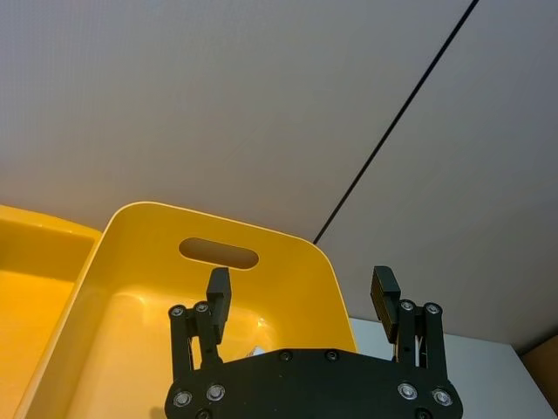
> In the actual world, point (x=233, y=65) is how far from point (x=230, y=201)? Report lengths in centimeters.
12.1 cm
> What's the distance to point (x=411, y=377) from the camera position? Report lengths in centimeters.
11.2 cm
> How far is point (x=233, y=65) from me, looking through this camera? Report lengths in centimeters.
23.8 cm
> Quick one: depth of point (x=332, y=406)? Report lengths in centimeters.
10.3 cm
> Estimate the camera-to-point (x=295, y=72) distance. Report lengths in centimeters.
24.5 cm
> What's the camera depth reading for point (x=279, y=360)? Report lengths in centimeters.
11.8 cm
